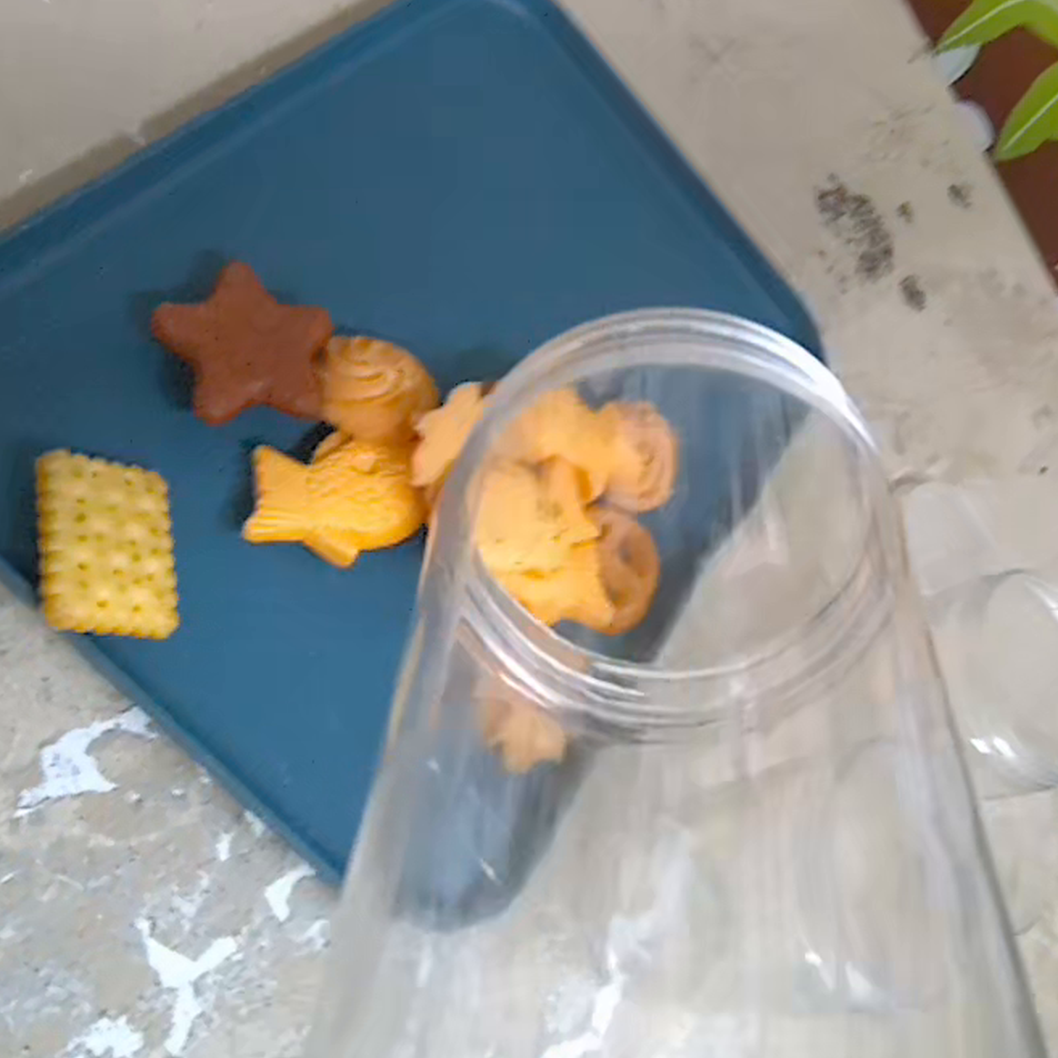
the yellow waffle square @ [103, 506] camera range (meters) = 0.28
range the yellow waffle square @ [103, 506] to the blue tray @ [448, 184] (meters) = 0.18
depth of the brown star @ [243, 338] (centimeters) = 32
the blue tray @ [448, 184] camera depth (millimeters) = 402
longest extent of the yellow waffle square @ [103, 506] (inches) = 2
